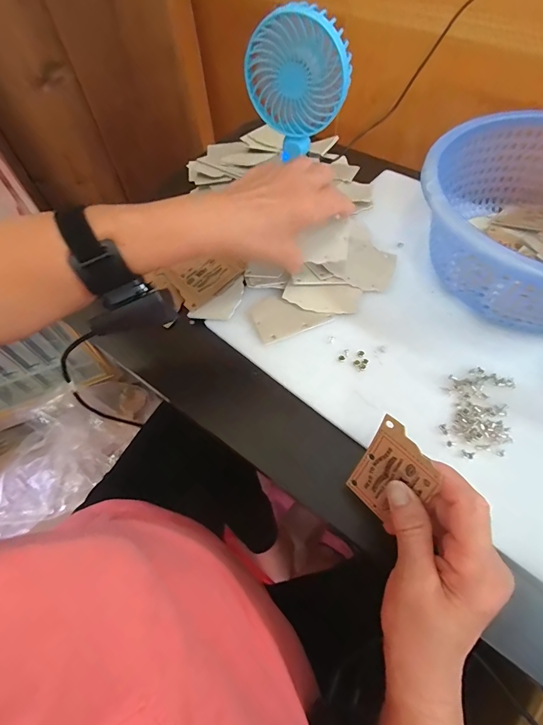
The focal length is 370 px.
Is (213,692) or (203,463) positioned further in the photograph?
(203,463)

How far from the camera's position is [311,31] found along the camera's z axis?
12.43 inches

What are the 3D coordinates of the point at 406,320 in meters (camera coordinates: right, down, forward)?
(0.148, -0.046, 0.399)

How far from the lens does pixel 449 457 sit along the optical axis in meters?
0.321

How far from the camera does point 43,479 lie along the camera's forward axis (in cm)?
103.8

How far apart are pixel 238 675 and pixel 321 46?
49.6cm

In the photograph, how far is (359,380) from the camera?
363 millimetres

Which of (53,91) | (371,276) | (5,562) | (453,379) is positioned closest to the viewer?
(5,562)

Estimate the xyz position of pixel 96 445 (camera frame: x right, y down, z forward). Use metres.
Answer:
(-0.487, 0.230, 1.016)

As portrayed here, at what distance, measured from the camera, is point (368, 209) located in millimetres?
487

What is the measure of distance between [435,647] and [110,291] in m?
0.331

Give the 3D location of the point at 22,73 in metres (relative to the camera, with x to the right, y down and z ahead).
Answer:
(-0.407, -0.473, 0.598)

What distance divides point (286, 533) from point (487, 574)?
0.754 meters

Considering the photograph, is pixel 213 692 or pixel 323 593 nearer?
pixel 213 692

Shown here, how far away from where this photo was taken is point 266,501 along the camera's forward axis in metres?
0.782

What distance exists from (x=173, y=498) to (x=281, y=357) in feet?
1.711

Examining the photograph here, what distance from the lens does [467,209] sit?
47.3 centimetres

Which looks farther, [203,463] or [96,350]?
[96,350]

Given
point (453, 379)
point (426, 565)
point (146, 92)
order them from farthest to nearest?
1. point (146, 92)
2. point (453, 379)
3. point (426, 565)

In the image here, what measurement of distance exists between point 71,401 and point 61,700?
2.851 ft

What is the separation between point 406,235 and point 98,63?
23.83 inches

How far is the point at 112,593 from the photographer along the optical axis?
215 millimetres

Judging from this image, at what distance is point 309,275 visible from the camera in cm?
41.5
